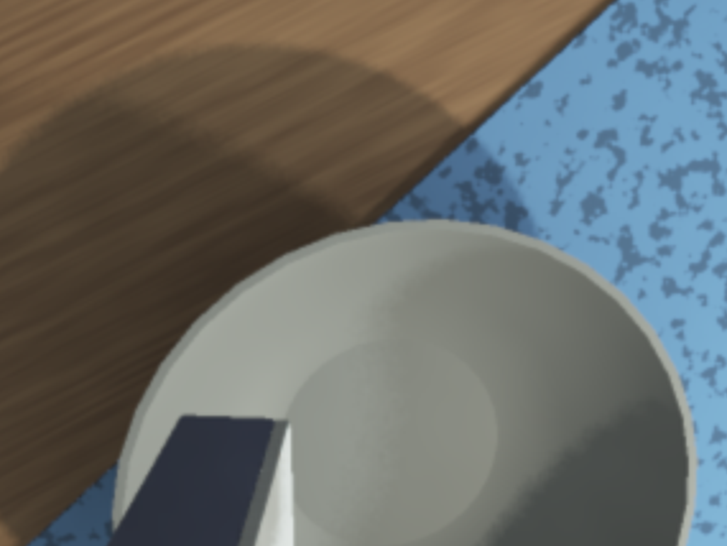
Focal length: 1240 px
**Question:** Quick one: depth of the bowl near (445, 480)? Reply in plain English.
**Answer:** That's 44.8 cm.

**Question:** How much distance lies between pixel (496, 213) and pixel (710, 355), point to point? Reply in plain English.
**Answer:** 10.1 cm or so.

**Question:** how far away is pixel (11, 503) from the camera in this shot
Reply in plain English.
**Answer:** Approximately 43.2 cm.

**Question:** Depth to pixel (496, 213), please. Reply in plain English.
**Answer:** Its depth is about 42.8 cm.

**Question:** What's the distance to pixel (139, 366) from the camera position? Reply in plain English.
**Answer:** About 42.6 cm.

